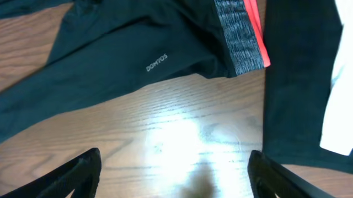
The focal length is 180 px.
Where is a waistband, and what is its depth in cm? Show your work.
Location: (237, 38)
Endpoints: (225, 38), (261, 29)
Span in the image = sqrt((261 - 225)**2 + (38 - 29)**2) = 37 px
Real span ~ 5.1 cm
Depth = focal length * real span / span in the image = 180 * 5.1 / 37 = 24.8 cm
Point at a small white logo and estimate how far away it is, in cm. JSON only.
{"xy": [156, 62], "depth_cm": 28.6}
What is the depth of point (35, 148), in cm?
39.6
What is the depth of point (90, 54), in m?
0.308
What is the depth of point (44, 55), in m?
0.327
